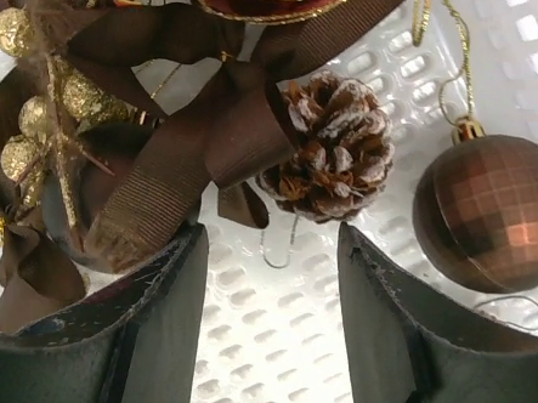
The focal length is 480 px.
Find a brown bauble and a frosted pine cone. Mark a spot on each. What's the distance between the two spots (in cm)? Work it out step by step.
Brown bauble: at (504, 216), depth ≈ 12.6 cm
Frosted pine cone: at (329, 149), depth ≈ 13.7 cm
Gap in the image plane ≈ 4.9 cm
Depth gap = 13.7 - 12.6 = 1.1 cm
Distance = √(gap in the image plane² + depth gap²) = √(4.9² + 1.1²) = 5.0 cm
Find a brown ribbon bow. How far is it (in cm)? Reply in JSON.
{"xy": [175, 142], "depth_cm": 13.0}
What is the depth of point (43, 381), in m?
0.05
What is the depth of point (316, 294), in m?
0.18
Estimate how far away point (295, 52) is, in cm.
14.4
